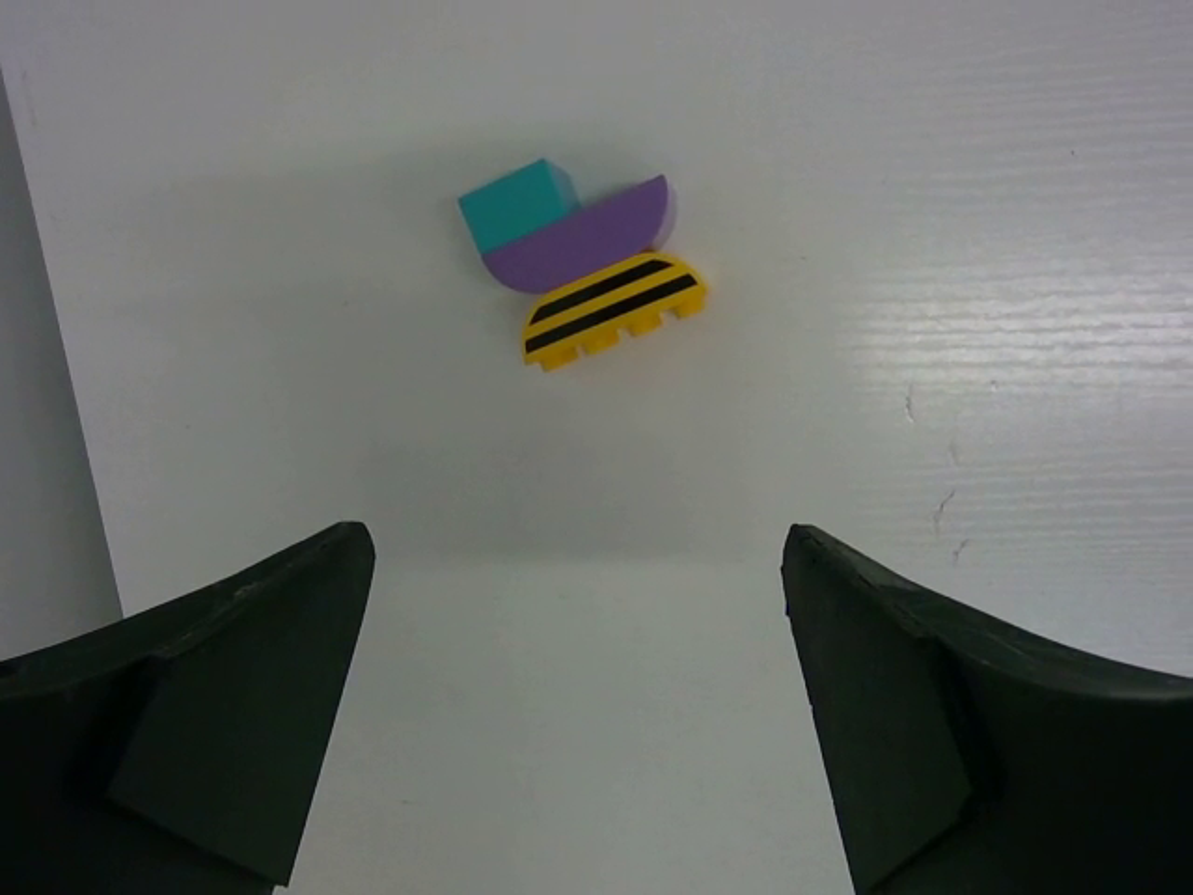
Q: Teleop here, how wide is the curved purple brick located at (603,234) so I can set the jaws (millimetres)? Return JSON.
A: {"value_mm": 18}
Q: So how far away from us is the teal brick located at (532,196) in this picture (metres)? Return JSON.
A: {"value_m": 0.224}
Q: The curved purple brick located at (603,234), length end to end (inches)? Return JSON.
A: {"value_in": 2.3}
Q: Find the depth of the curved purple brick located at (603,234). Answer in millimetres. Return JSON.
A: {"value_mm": 223}
